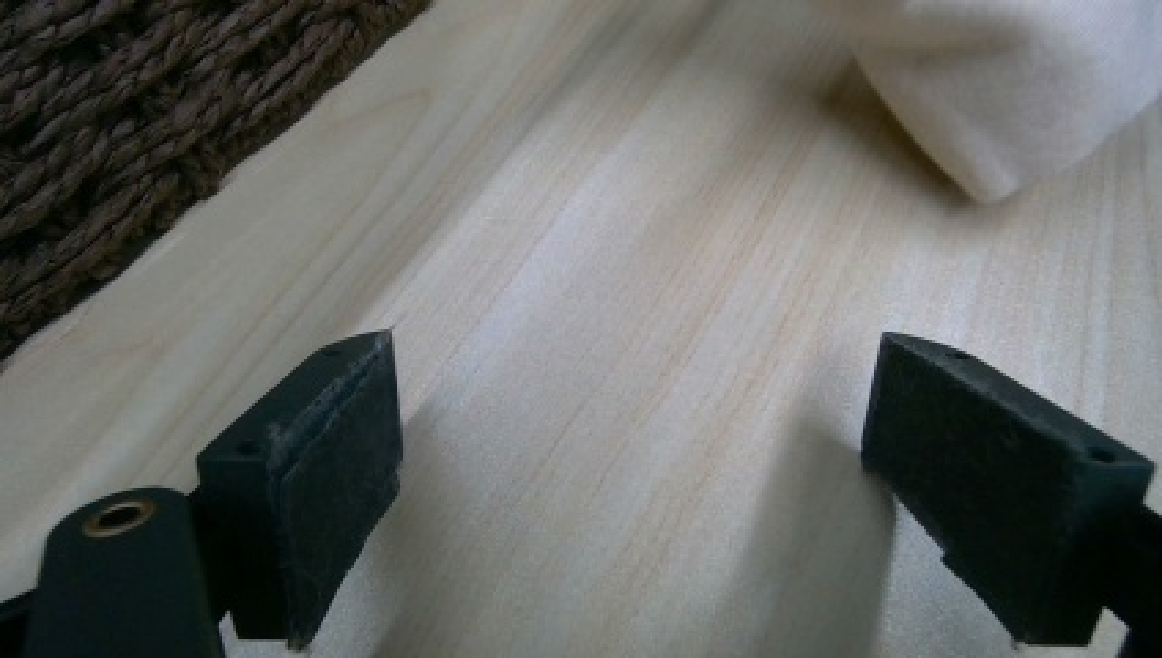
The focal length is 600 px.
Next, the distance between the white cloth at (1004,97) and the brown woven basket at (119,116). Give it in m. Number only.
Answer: 0.163
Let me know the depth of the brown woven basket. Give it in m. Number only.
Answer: 0.106
